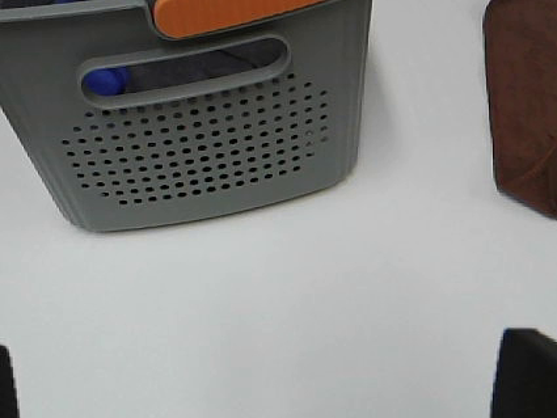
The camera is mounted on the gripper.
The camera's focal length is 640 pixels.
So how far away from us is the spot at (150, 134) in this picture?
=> 39.9 centimetres.
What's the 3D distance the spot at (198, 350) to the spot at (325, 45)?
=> 20.3 centimetres.
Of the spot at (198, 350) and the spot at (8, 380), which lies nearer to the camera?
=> The spot at (8, 380).
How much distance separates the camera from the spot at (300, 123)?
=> 42.3 centimetres.
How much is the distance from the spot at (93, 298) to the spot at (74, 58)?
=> 17.1 centimetres.
